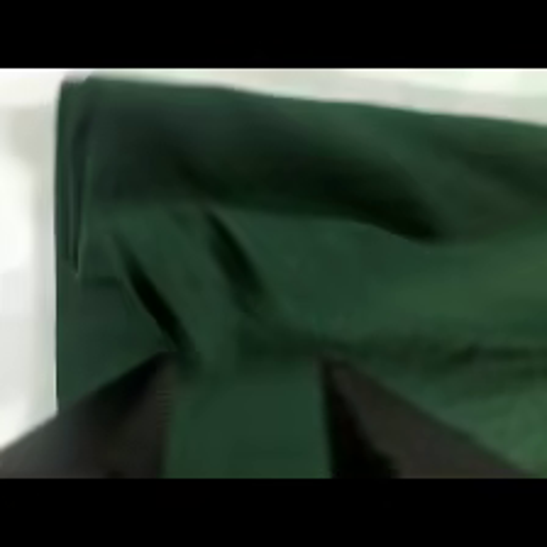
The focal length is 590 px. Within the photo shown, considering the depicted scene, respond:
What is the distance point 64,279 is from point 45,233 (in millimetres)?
20

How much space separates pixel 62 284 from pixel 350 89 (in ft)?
0.506

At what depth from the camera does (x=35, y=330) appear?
0.232m

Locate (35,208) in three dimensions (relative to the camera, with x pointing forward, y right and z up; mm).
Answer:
(219, -82, 28)

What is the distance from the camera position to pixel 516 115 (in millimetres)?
325

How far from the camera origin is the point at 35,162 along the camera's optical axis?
8.43 inches

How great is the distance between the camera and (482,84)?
307mm

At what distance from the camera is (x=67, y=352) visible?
237 millimetres

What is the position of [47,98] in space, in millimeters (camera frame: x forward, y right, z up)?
(211, -75, 66)

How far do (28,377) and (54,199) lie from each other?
0.239ft

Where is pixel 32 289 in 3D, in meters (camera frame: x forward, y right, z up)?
(0.227, -0.086, -0.002)

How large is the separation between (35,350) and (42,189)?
0.064 m

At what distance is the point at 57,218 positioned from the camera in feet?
0.731

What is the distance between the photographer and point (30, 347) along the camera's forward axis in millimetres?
232

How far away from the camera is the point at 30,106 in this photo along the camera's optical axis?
0.209 m

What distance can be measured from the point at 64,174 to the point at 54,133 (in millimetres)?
15

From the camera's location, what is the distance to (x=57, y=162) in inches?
8.56
